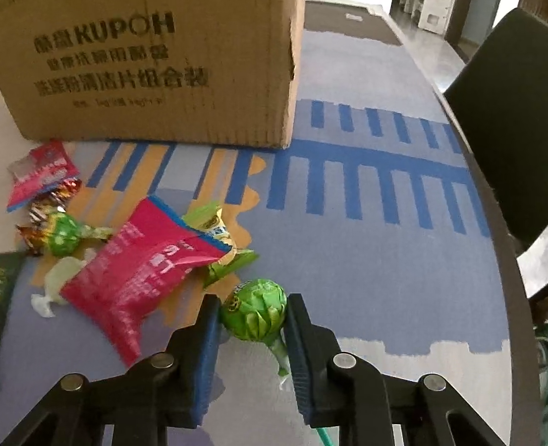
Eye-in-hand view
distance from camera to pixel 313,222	16.7 cm.
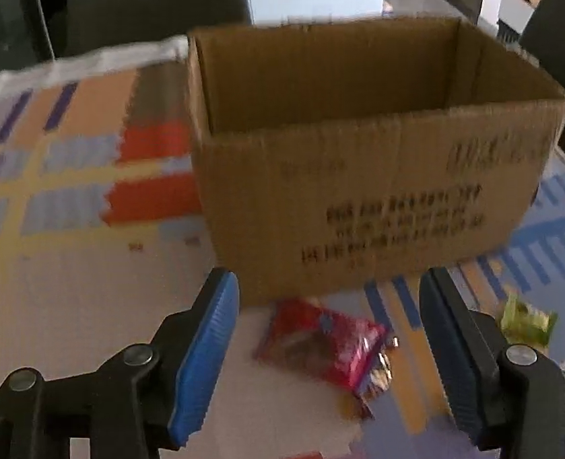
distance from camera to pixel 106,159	42.2 cm.
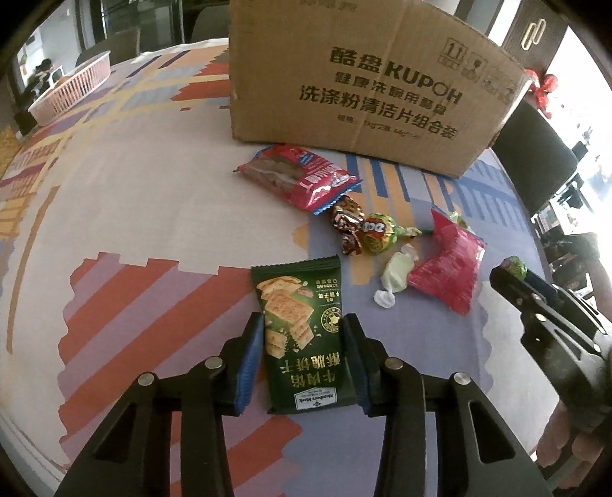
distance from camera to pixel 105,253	12.7 cm.
